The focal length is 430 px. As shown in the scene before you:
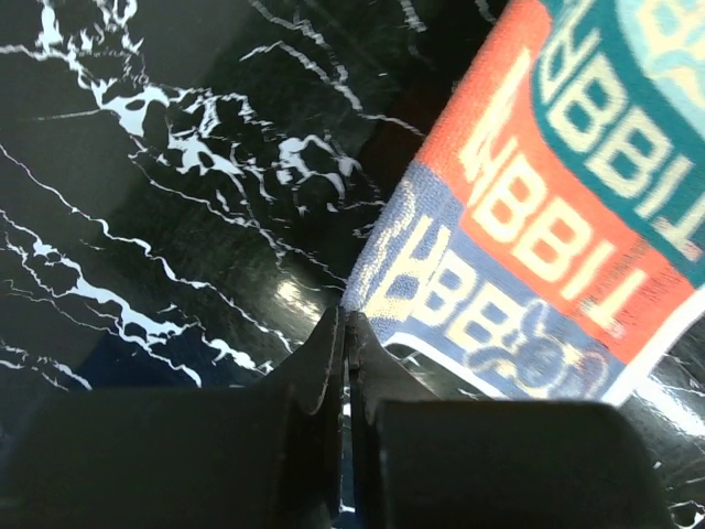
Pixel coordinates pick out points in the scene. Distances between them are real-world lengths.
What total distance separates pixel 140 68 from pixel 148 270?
0.104 meters

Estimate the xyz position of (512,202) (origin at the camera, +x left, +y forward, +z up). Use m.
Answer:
(-0.085, 0.228, 0.035)

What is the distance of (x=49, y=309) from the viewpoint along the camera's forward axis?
0.783ft

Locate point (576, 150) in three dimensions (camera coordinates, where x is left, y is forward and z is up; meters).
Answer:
(-0.118, 0.226, 0.063)

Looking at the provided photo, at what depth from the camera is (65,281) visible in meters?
0.236

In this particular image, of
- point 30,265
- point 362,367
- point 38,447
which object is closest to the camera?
point 38,447

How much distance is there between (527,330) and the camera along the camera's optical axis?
0.251 m

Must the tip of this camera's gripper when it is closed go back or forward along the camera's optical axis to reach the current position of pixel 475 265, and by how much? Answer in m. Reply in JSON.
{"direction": "forward", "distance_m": 0.087}

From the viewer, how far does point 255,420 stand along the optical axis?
3.3 cm

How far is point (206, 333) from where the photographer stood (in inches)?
9.80

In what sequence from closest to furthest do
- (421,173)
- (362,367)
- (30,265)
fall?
(362,367)
(421,173)
(30,265)

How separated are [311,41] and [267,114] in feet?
0.139

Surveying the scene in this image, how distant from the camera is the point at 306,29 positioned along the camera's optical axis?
215mm

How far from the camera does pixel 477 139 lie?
14.8 cm

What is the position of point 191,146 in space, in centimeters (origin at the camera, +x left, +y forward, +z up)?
(8.5, 22.4, 6.4)

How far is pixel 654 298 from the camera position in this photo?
0.253 meters

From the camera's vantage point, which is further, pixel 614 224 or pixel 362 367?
pixel 614 224

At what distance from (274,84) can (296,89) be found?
0.45 inches

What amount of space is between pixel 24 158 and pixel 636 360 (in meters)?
0.365

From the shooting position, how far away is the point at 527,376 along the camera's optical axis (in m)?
0.258

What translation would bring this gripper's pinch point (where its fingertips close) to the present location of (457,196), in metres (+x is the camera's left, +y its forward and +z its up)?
(-0.039, 0.006, 0.045)

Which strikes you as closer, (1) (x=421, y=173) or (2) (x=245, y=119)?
(1) (x=421, y=173)

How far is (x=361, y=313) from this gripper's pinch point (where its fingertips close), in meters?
0.011

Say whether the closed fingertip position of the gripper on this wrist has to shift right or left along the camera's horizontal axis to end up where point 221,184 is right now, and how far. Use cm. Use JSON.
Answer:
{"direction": "left", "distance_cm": 6.9}

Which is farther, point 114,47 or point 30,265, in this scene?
point 30,265

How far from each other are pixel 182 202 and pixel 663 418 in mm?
337

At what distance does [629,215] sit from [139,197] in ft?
0.886
